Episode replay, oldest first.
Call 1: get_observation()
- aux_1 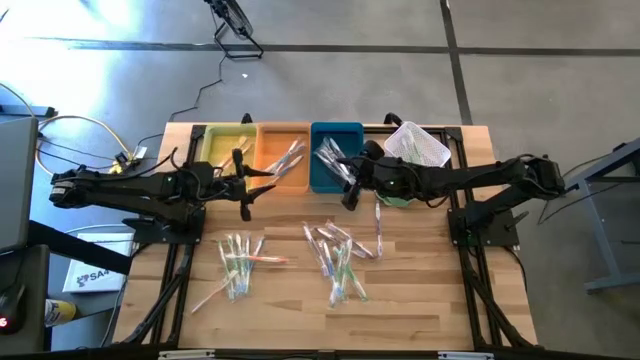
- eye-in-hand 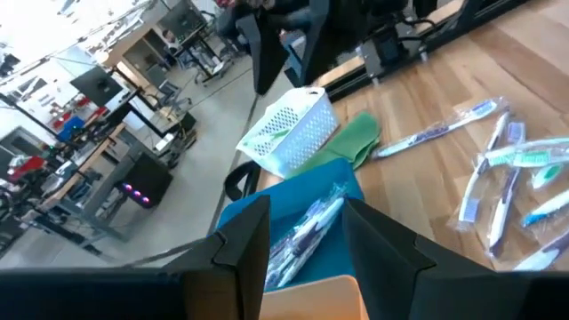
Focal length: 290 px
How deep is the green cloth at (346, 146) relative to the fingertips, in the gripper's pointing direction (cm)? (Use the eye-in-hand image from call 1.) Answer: ~42.1 cm
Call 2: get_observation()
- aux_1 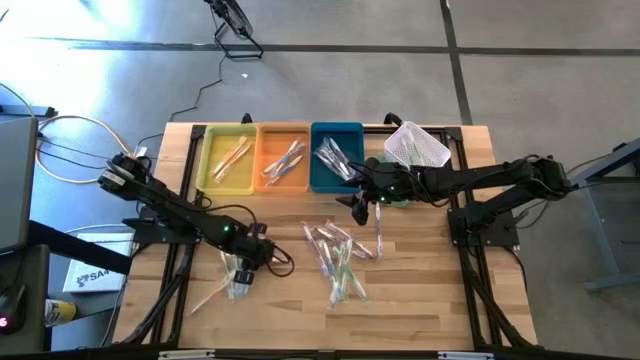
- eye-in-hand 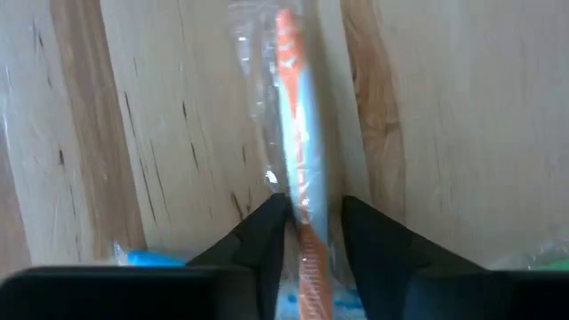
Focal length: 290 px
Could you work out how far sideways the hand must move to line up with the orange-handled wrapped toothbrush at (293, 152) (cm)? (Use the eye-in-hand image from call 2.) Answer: Left: 0.8 cm
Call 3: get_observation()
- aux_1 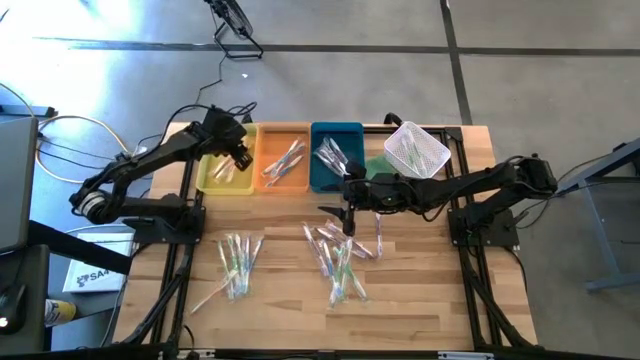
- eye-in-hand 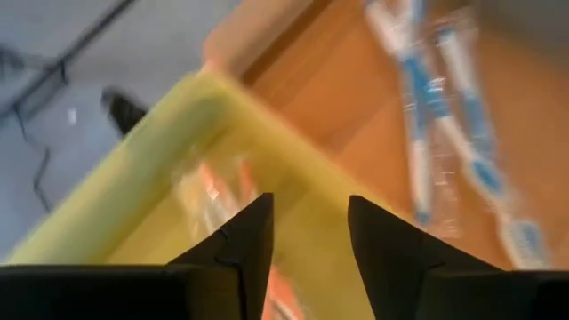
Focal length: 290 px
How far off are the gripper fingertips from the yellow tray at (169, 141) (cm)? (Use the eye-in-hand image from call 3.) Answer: ~12.5 cm
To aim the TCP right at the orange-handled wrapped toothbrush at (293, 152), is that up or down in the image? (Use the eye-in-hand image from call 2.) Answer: Up
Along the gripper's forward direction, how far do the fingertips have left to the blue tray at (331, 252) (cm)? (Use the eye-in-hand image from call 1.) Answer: ~24.3 cm
